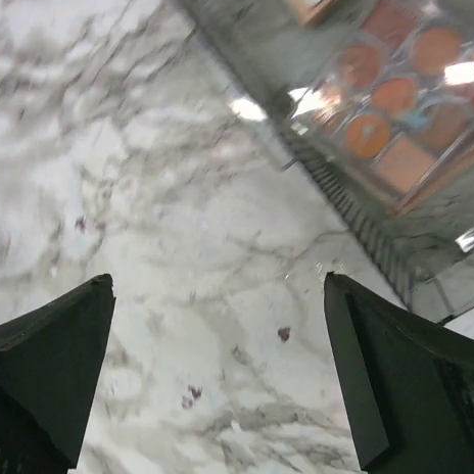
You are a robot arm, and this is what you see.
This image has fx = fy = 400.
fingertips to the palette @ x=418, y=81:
5 in.
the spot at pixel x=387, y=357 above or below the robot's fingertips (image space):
Below.
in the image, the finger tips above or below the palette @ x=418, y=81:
Below.
